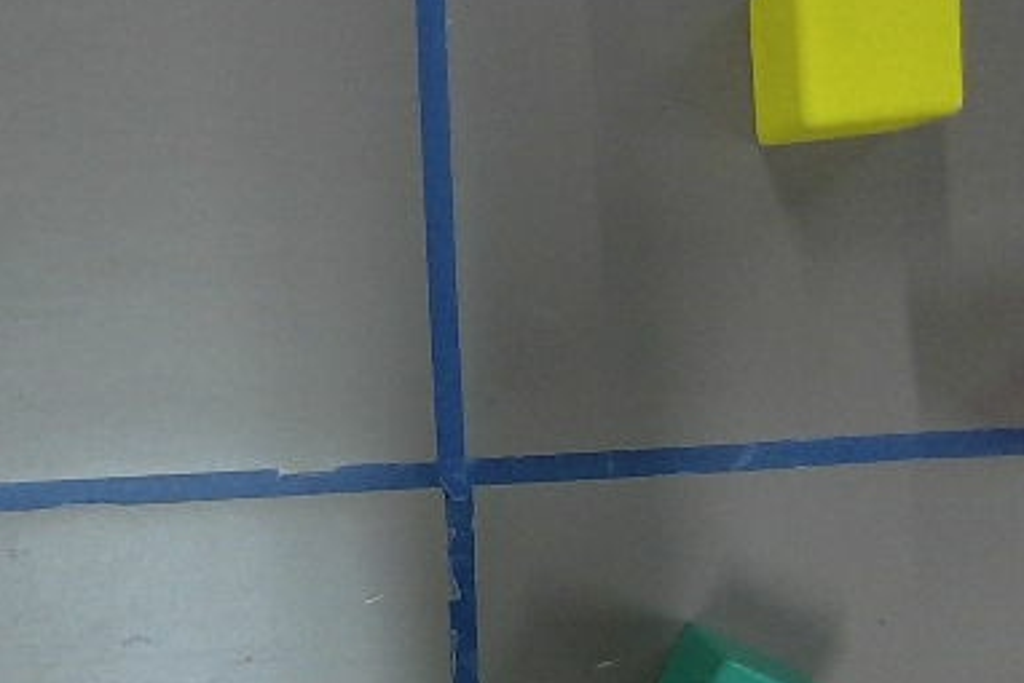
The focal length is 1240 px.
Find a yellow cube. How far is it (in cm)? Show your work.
Location: (856, 28)
Edge pixels: (753, 53), (959, 31)
Apparent span = sqrt((959 - 753)^2 + (53 - 31)^2) = 207 px
Physical span ≈ 6.2 cm
Distance = focal length * physical span / apparent span = 1240 * 6.2 / 207 = 37.1 cm
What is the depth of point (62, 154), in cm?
42.1
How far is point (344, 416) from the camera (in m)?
0.44
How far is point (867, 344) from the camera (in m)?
0.44
